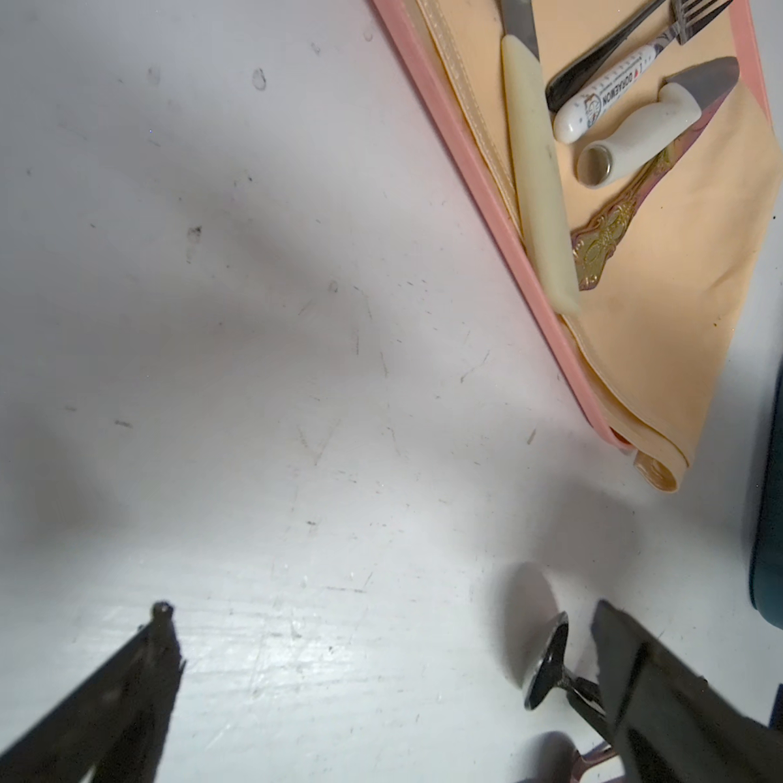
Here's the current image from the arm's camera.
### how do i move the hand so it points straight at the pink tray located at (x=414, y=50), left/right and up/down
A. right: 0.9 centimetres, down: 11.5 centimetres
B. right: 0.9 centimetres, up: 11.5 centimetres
B. right: 0.9 centimetres, up: 11.5 centimetres

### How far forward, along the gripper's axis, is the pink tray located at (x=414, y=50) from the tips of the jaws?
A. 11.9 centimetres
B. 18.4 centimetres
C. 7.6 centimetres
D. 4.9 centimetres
A. 11.9 centimetres

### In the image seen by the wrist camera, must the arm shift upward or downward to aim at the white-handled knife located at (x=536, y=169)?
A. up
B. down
A. up

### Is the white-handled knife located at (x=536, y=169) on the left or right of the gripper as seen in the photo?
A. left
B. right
B. right

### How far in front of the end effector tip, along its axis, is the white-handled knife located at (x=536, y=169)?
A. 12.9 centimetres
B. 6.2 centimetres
A. 12.9 centimetres

